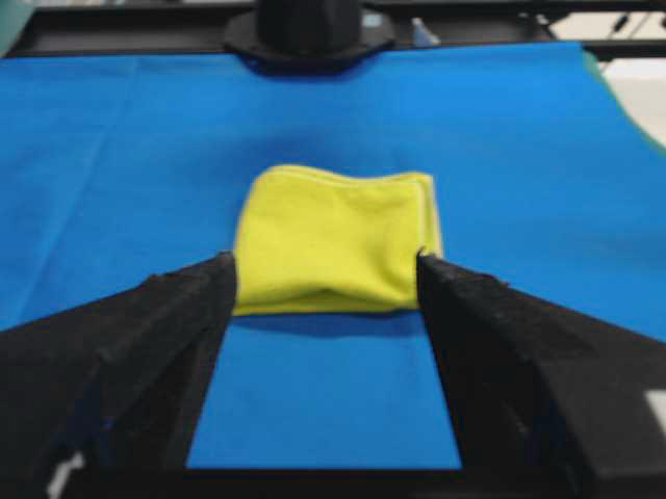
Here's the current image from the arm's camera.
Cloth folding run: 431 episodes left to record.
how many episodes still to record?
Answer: 431 episodes
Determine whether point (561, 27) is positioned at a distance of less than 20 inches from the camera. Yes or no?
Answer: no
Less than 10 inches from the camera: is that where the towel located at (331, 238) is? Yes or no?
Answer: no
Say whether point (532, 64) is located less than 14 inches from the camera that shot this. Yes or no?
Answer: no
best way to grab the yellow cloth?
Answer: Pinch a fold or edge of the fabric and lift it slowly so it doesn't slip out.
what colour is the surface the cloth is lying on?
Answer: The surface is blue.
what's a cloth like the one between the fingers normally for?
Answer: It's normally used for wiping or drying things.
